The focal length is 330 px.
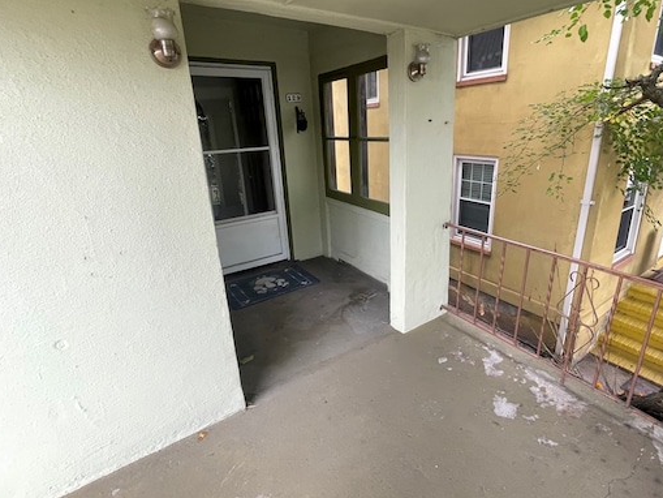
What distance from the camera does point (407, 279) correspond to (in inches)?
93.4

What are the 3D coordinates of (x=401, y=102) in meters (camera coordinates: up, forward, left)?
(0.90, 1.94, -0.44)

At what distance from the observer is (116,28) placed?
1.23 m

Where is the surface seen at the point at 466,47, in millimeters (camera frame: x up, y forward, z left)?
(2825, 4334, -1911)

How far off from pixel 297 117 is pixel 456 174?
2.71 metres

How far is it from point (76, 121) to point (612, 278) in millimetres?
6385

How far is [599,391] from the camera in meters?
1.81

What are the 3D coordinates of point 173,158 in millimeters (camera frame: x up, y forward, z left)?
(387, 1438, 648)

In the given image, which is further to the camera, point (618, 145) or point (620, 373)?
point (620, 373)

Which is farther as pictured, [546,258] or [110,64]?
[546,258]

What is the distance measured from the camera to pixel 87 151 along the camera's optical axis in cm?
130

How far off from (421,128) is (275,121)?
1790 mm

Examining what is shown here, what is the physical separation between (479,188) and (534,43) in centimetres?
191

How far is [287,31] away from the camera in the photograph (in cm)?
314

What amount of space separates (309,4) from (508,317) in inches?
180

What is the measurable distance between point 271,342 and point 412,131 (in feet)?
5.90

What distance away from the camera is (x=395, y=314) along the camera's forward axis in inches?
101

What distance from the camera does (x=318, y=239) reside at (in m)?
3.98

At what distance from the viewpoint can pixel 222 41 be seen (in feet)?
9.61

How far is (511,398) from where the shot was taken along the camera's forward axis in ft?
6.23

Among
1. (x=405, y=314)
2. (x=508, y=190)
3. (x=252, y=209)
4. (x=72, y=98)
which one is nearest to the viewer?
(x=72, y=98)

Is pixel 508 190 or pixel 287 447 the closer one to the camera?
pixel 287 447

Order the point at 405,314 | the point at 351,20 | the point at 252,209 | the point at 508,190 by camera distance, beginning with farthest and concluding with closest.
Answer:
the point at 508,190, the point at 252,209, the point at 405,314, the point at 351,20
